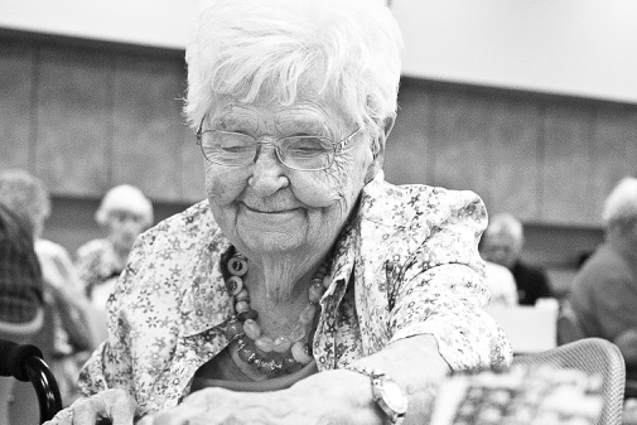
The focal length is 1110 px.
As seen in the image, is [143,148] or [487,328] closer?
[487,328]

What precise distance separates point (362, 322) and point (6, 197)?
4.21 m

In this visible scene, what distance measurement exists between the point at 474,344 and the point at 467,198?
35 centimetres

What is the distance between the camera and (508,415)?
65 cm

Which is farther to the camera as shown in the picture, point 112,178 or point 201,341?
point 112,178

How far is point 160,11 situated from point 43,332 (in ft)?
13.9

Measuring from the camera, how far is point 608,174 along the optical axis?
915 centimetres

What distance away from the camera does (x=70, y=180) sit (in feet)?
24.2

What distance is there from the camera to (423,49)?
8122 mm

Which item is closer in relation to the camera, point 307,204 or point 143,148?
point 307,204

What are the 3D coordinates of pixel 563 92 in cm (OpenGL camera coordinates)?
(189, 93, -862)

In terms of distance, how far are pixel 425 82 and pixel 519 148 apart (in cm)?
102

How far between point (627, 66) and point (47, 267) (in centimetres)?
589

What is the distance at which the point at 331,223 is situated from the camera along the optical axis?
1.51 meters

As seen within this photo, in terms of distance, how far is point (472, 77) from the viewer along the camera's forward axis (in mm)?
8279

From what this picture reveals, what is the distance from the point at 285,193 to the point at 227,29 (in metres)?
0.23

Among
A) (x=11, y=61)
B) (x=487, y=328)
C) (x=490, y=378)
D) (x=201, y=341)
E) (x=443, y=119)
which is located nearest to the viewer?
(x=490, y=378)

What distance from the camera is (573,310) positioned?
4882 millimetres

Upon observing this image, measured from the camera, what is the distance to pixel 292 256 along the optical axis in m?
1.53

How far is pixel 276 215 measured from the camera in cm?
147

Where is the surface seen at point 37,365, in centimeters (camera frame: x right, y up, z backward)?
(-37, -20, -147)

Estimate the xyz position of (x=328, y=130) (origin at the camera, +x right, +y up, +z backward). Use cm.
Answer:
(1, 11, -144)

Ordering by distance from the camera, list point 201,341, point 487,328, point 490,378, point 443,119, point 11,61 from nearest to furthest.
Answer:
point 490,378 < point 487,328 < point 201,341 < point 11,61 < point 443,119
